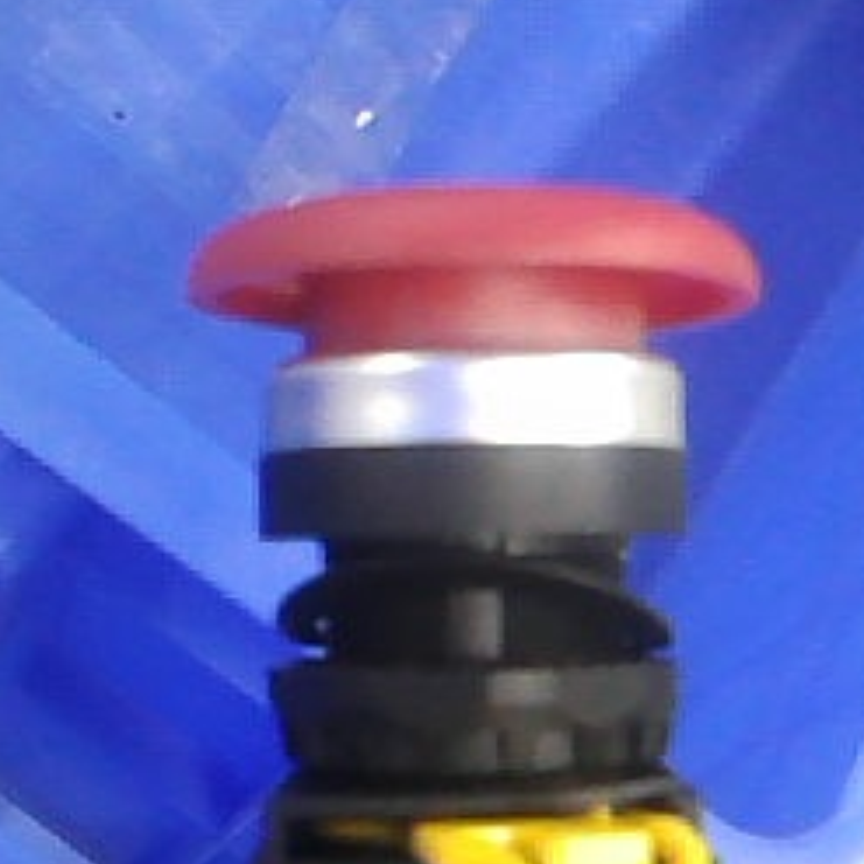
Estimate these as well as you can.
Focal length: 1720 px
Query: Can you estimate how long the red button at pixel [477, 260] is?
Result: 4 centimeters.
